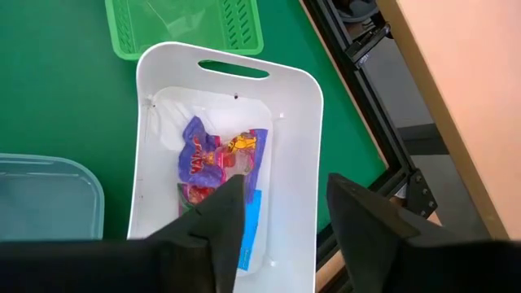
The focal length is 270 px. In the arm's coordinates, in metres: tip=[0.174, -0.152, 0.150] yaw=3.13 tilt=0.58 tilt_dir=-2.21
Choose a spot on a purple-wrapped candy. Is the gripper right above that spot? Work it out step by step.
Purple-wrapped candy: at (221, 159)
Where the gripper would land: (213, 181)
Error right in the picture ~ 0.002 m
Error up in the picture ~ 0.020 m
Picture right, in the arm's axes = (cos(yaw), sin(yaw)) = (cos(3.13), sin(3.13)) = (-1.000, 0.012)
Picture up, in the arm's axes = (-sin(yaw), cos(yaw)) = (-0.012, -1.000)
Move = error right * picture right + error up * picture up = 0.002 * (-1.000, 0.012) + 0.020 * (-0.012, -1.000) = (-0.002, -0.020) m
Goal = tip + move = (0.174, -0.152) + (-0.002, -0.020) = (0.172, -0.172) m
Length of the move = sqrt((-0.002)**2 + (-0.020)**2) = 0.02010 m
Lined up (within 0.02 m)? 0.02010 >= 0.02, so no
